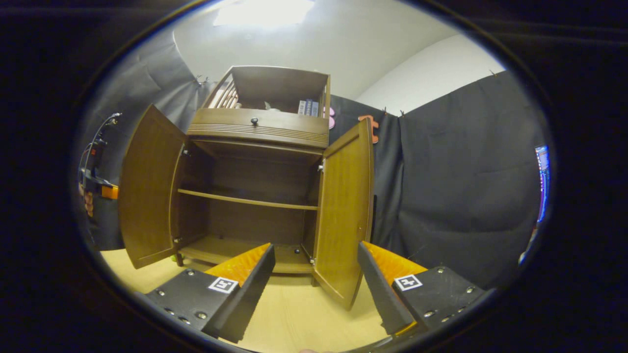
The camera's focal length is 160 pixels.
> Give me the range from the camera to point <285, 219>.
862 millimetres
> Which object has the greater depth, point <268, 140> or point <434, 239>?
point <434, 239>
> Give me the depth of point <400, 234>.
976 millimetres
